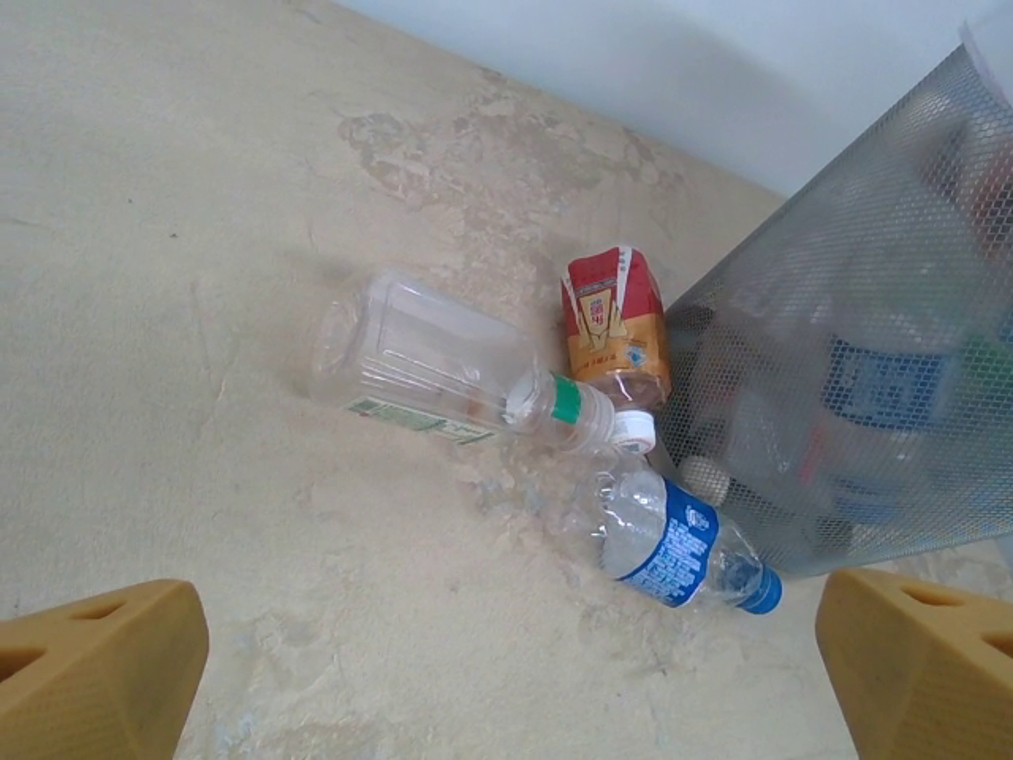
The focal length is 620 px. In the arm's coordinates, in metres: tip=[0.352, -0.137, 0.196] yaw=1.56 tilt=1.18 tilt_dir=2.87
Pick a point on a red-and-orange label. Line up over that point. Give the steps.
Red-and-orange label: at (614, 325)
Where the gripper would land: (236, 732)
Gap right in the image ≈ 0.151 m
Gap up in the image ≈ 0.218 m
Image right, in the arm's axes = (cos(yaw), sin(yaw)) = (cos(1.56), sin(1.56)) = (0.011, 1.000)
Image up, in the arm's axes = (-sin(yaw), cos(yaw)) = (-1.000, 0.011)
Move = gap right × image right + gap up × image up = 0.151 × (0.011, 1.000) + 0.218 × (-1.000, 0.011) = (-0.216, 0.153) m
New position = tip + move = (0.352, -0.137) + (-0.216, 0.153) = (0.136, 0.016) m
Distance to move = √((-0.216)² + 0.153²) = 0.265 m
Lined up before moving (within 0.02 m)? 0.265 ≥ 0.02, so no
